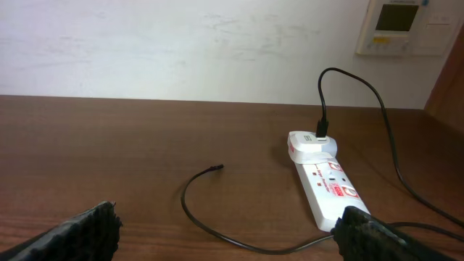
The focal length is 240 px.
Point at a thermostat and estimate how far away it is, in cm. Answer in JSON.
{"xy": [394, 18], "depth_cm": 51.5}
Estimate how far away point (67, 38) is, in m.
0.539
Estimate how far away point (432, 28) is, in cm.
53.1
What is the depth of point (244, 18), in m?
0.527
